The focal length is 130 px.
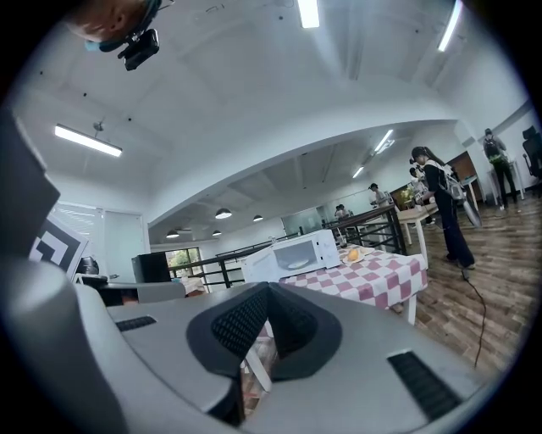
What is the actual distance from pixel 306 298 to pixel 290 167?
4.261 m

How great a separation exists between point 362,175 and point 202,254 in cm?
822.2

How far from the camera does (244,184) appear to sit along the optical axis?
417.6 centimetres

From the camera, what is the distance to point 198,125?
6.721ft

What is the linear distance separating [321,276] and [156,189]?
11.940 ft

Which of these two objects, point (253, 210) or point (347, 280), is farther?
point (253, 210)

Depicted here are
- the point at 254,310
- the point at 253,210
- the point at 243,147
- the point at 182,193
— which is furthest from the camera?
the point at 253,210

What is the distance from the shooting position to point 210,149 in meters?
2.032

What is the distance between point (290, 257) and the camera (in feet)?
2.975

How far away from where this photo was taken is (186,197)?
6.869 ft

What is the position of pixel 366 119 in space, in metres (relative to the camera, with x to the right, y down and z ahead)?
(1.487, -1.529, 1.386)

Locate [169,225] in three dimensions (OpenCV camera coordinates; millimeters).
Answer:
(-4005, 263, 4375)

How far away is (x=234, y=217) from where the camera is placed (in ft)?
19.067

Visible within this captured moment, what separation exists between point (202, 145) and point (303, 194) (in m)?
4.190

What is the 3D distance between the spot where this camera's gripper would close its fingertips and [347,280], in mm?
620

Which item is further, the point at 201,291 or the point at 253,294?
the point at 201,291

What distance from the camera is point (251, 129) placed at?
1.848m

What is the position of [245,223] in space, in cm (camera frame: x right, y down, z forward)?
(-109.9, 22.0, 568.3)

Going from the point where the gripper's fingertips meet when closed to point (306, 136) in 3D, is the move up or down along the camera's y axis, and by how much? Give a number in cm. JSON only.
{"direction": "up", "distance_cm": 121.9}

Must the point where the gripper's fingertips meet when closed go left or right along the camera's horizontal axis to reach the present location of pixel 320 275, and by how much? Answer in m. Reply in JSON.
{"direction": "right", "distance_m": 0.325}

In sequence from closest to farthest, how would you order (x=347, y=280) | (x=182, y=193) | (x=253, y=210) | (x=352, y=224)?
(x=347, y=280) < (x=352, y=224) < (x=182, y=193) < (x=253, y=210)

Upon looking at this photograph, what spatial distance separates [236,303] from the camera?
69 mm

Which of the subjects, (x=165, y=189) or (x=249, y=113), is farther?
(x=165, y=189)

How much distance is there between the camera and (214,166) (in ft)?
6.479

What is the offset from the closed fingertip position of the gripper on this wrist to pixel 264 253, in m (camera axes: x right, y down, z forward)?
(-0.023, 0.161, 0.648)

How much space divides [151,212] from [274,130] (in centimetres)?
323.0

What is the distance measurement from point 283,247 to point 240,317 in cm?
82.8
